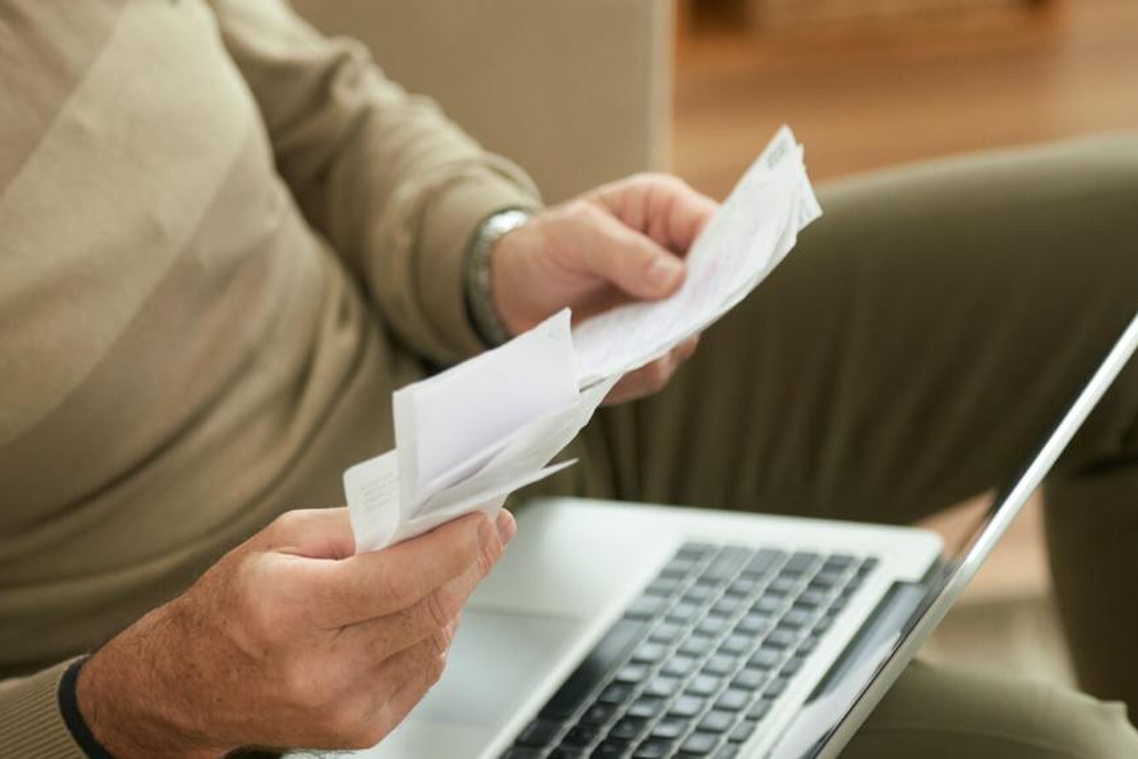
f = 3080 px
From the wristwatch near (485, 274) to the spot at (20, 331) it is 0.23 metres.
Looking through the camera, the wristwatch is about 1.39 metres away.
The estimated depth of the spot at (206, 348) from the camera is 1.33 metres.
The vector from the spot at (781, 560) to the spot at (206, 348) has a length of 0.26 metres.
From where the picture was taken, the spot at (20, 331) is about 1.26 metres away.
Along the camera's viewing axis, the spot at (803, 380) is 1.43 metres out.
